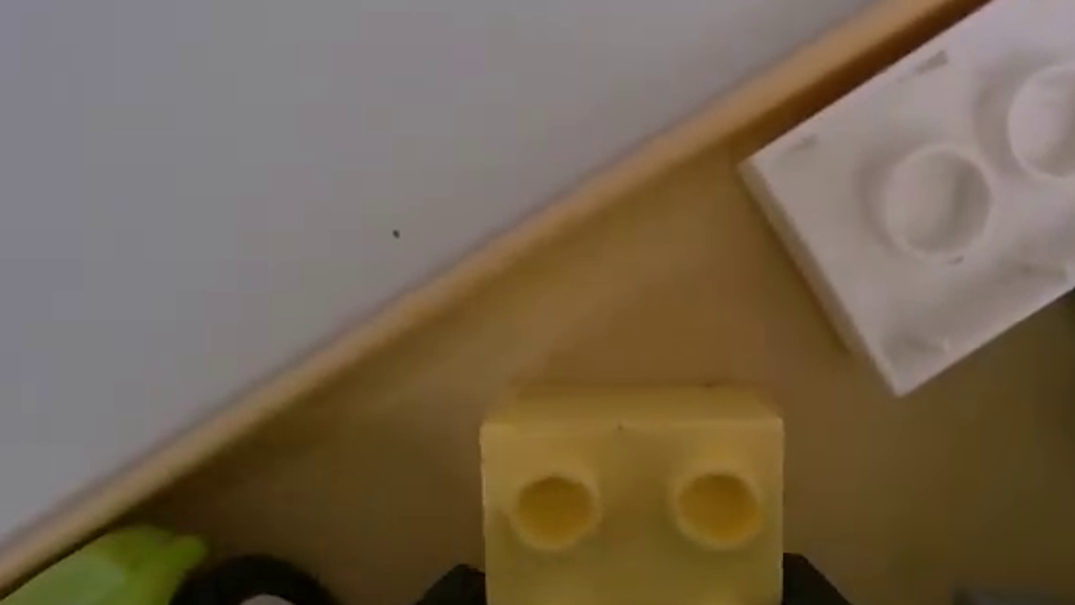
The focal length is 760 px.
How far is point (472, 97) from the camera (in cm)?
9.5
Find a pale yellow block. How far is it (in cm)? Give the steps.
Location: (633, 499)
Endpoints: (488, 570), (780, 570)
Apparent size = 780 - 488 = 292 px
Actual size: about 3.1 cm
Depth = focal length * actual size / apparent size = 760 * 3.1 / 292 = 8.1 cm
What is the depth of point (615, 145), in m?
0.10
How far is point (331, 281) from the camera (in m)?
0.10
